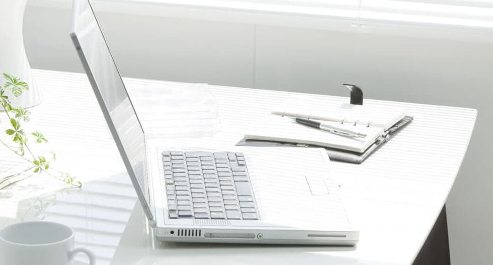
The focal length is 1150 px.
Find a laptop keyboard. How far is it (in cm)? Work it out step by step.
Position in the image: (208, 185)
Edge pixels: (165, 172), (254, 199)
Size in pixels = √((254 - 165)² + (199 - 172)²) = 93 px
Physical size ≈ 11.6 cm
Depth = focal length · physical size / size in pixels = 1150 · 11.6 / 93 = 143.4 cm
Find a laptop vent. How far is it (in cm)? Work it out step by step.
Position in the image: (211, 222)
Edge pixels: (193, 221), (230, 223)
Size in pixels = √((230 - 193)² + (223 - 221)²) = 37 px
Physical size ≈ 4.3 cm
Depth = focal length · physical size / size in pixels = 1150 · 4.3 / 37 = 133.6 cm
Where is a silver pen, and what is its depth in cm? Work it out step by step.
Position in the image: (330, 128)
Edge pixels: (294, 119), (365, 136)
Size in pixels = √((365 - 294)² + (136 - 119)²) = 73 px
Physical size ≈ 10.7 cm
Depth = focal length · physical size / size in pixels = 1150 · 10.7 / 73 = 168.6 cm
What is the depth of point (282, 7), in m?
2.115
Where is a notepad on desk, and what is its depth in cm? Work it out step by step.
Position in the image: (326, 114)
Edge pixels: (246, 132), (404, 116)
Size in pixels = √((404 - 246)² + (132 - 116)²) = 159 px
Physical size ≈ 23.6 cm
Depth = focal length · physical size / size in pixels = 1150 · 23.6 / 159 = 170.7 cm
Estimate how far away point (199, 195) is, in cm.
139.2
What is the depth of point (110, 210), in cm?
141.4
